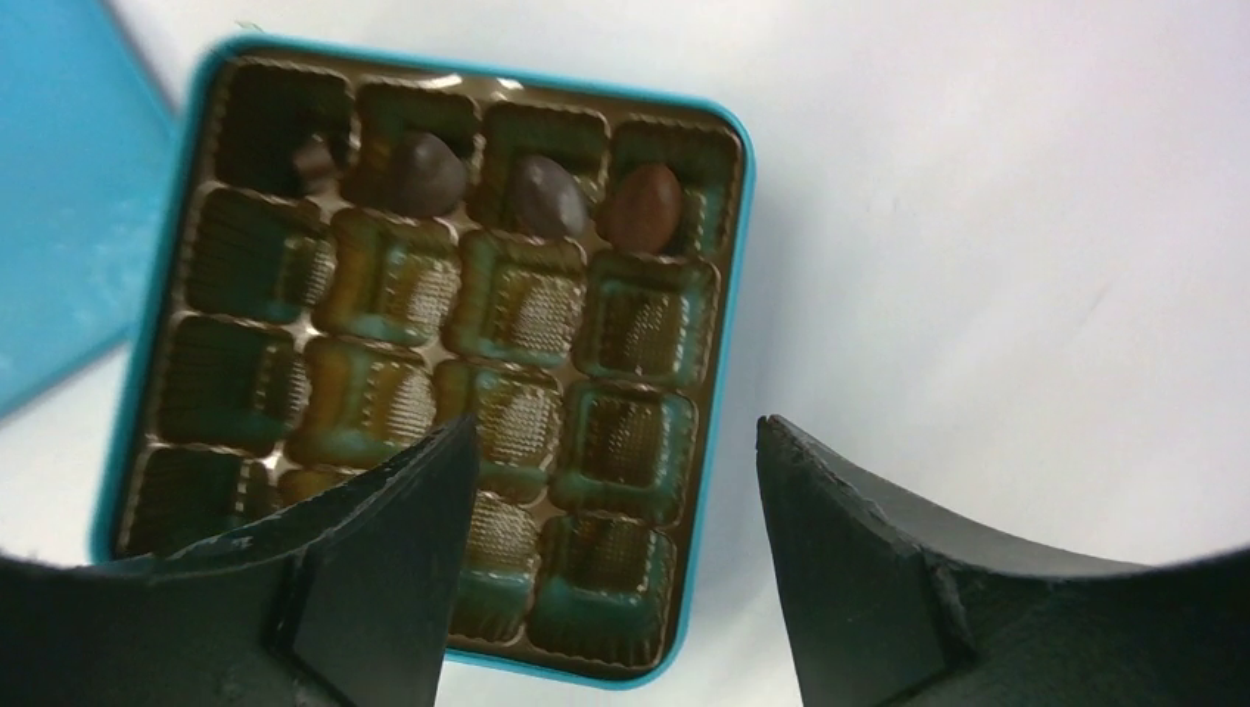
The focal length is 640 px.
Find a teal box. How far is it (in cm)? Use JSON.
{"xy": [353, 317], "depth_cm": 23.1}
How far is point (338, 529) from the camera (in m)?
0.081
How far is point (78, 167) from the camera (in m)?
0.256
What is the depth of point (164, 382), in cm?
20.1
